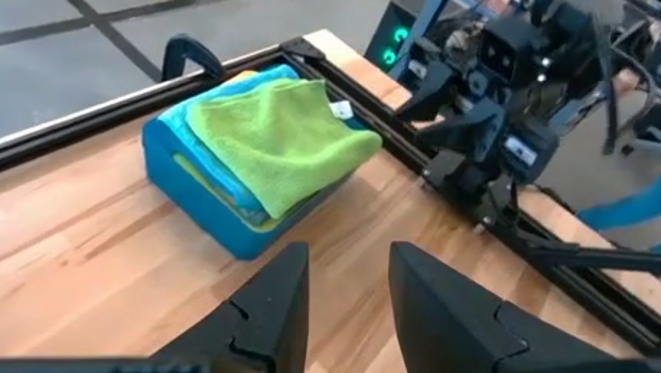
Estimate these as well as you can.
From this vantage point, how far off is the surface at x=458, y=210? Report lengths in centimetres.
70.6 cm
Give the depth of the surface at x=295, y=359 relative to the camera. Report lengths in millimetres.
79 mm
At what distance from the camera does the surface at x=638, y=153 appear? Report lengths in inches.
117.1 in
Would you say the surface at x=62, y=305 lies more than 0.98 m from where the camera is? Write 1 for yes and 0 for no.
0
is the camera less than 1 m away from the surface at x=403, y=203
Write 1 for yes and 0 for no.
1
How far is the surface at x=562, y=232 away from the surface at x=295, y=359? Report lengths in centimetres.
74.6 cm
